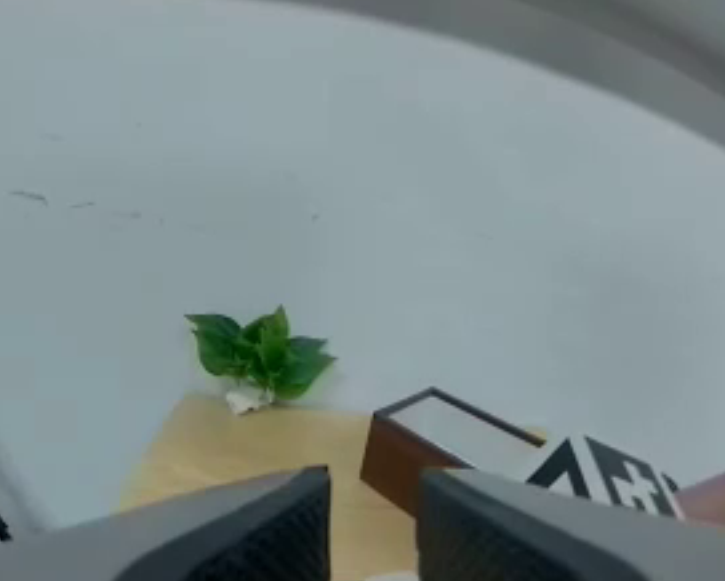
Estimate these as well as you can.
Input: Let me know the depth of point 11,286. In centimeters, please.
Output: 57.7cm
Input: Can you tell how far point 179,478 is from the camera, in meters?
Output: 0.423m
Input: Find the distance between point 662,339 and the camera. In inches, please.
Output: 25.8in
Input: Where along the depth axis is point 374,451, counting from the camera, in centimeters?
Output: 46.5cm
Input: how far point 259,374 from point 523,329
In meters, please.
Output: 0.419m
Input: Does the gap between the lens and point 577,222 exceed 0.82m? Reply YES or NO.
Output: NO
